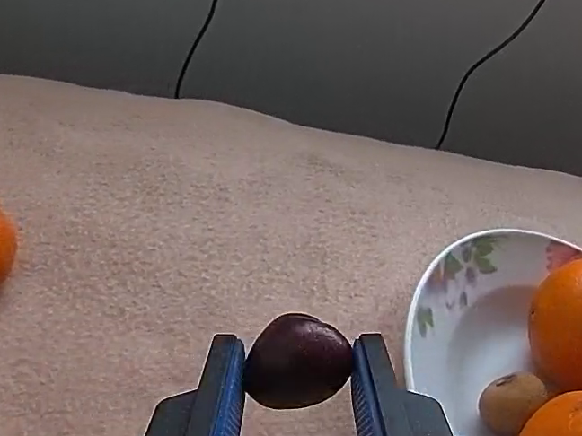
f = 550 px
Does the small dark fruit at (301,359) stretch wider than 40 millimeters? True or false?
False
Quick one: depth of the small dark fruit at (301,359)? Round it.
11 centimeters
